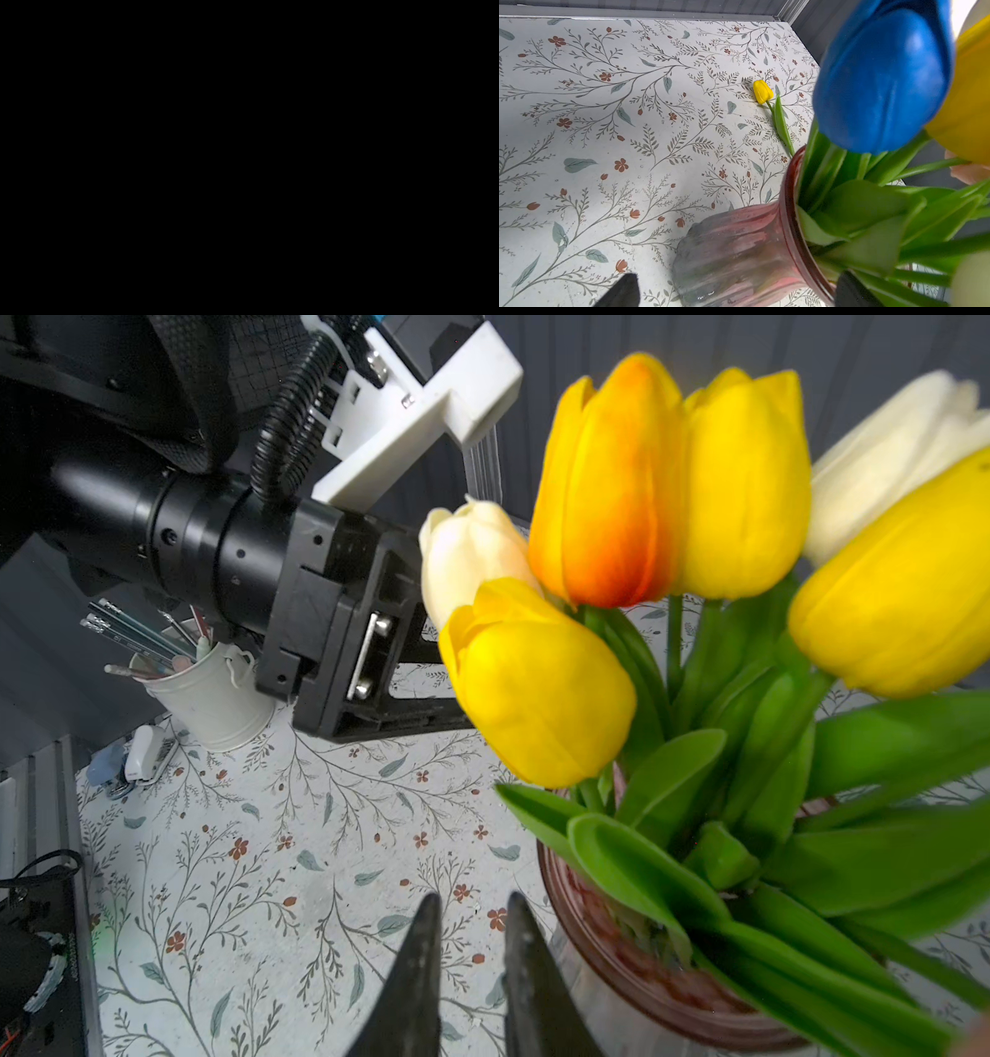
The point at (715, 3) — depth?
21.3 inches
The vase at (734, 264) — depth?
7.8 inches
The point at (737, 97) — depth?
18.2 inches
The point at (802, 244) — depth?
4.9 inches
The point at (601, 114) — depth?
12.5 inches
